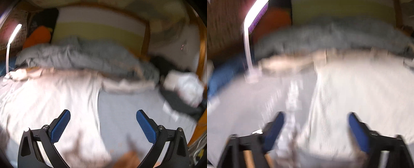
Q1. Find the distance between the lit white desk lamp at (247, 48) and the rumpled grey duvet at (332, 36).
A1. 20.3 inches

Q2. What is the distance between the camera and the point at (338, 138)?
A2. 5.0 inches

Q3. Along the camera's depth axis, how much farther is the point at (379, 28) than the point at (372, 39)?
A3. 5.0 inches

Q4. How do the rumpled grey duvet at (332, 36) and the lit white desk lamp at (247, 48) compare, which is closer to the camera?
A4. the lit white desk lamp

Q5. Looking at this photo, what's the depth of the point at (347, 66)?
A5. 13.0 inches

Q6. At what distance from the camera does the point at (391, 97) appear?
A6. 6.6 inches

